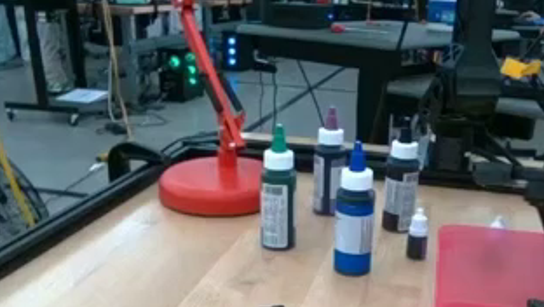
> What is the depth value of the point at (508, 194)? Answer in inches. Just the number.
28.1
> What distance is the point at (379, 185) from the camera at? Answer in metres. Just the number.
0.741
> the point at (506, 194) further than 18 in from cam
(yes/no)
yes
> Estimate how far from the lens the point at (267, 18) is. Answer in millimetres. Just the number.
1274
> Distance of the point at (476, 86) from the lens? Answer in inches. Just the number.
26.3
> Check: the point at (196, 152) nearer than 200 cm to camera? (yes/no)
yes
